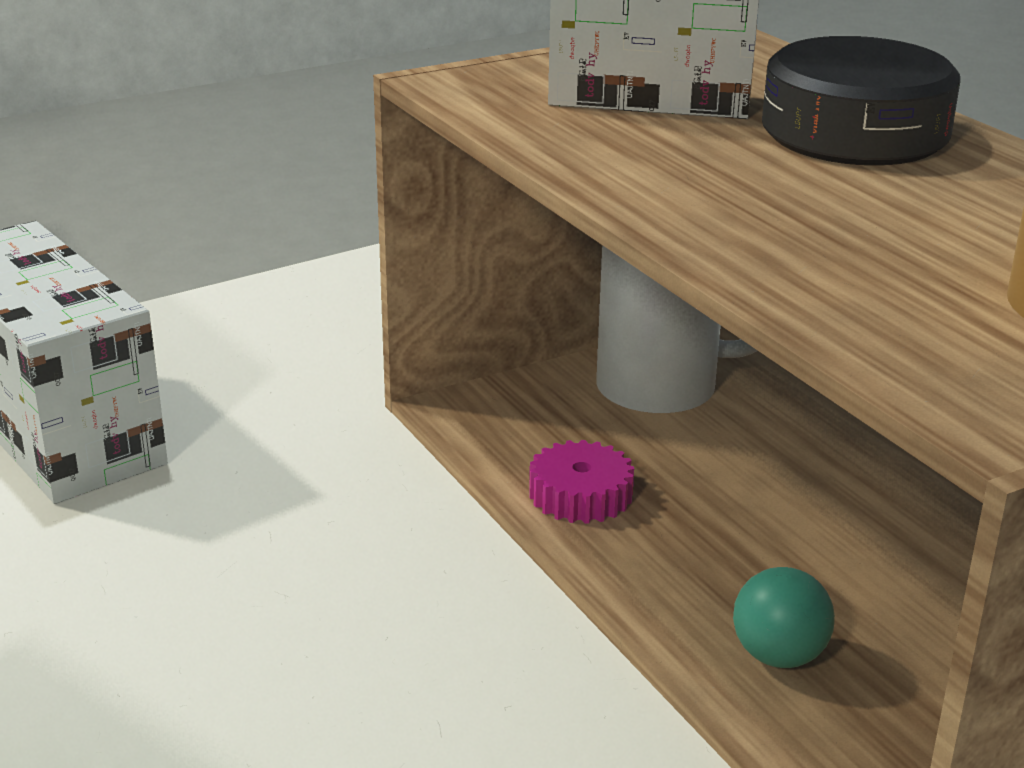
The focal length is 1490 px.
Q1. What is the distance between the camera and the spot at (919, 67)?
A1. roughly 66.1 cm

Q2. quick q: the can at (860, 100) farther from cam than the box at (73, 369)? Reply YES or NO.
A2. NO

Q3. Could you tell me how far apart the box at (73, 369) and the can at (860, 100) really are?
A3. roughly 39.4 cm

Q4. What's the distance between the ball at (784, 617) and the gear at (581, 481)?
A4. roughly 15.2 cm

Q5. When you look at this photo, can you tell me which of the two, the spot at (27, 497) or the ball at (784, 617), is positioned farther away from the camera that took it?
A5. the spot at (27, 497)

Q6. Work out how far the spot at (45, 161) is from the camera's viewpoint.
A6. roughly 359.3 cm

